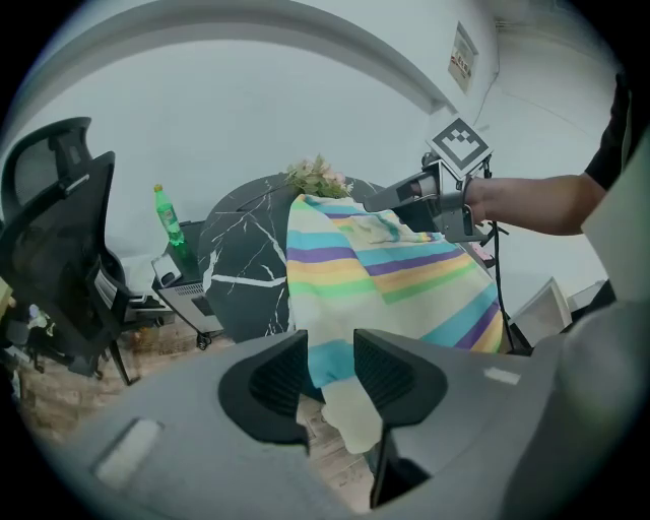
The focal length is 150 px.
Is the spot at pixel column 289, row 247 located more distant from the camera compared to the spot at pixel column 306, row 356?
=> Yep
Is the spot at pixel column 194, row 193 located more distant from the camera compared to the spot at pixel column 447, row 178?
=> Yep
Is the spot at pixel column 195, row 285 located more distant from the camera compared to the spot at pixel column 362, row 291?
=> Yep
